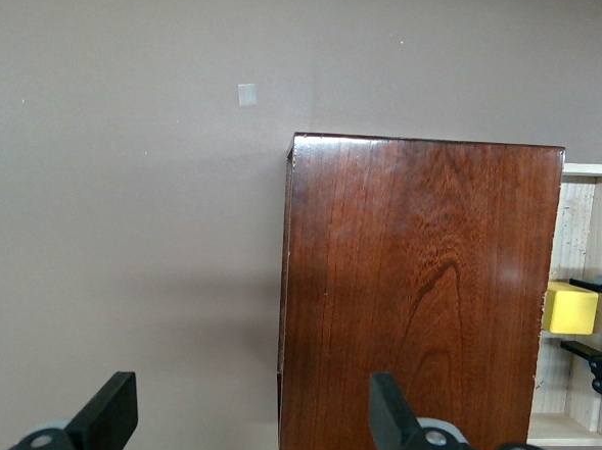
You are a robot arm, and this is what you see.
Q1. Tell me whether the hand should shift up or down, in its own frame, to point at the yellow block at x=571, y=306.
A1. down

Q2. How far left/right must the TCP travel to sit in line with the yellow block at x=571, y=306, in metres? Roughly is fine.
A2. right: 0.33 m

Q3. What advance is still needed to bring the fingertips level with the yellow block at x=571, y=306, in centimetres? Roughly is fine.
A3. 26 cm

